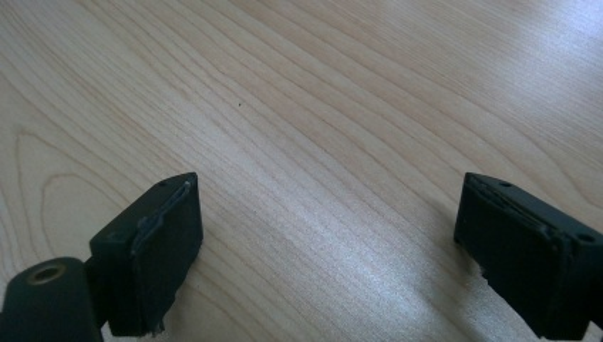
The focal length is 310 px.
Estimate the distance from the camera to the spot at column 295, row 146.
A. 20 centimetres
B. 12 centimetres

B

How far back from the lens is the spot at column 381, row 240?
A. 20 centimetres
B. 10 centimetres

B

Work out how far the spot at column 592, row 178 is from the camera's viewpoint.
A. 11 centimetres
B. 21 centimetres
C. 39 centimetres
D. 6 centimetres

A

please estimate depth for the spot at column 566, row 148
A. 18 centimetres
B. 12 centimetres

B

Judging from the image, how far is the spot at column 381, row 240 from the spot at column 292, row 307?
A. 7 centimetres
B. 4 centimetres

B

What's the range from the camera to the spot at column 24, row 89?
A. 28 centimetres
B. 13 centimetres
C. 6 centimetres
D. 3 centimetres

B

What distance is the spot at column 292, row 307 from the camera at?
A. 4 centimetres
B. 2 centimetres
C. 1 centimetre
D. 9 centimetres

D

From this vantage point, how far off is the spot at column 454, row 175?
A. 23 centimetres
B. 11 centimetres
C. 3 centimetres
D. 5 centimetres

B

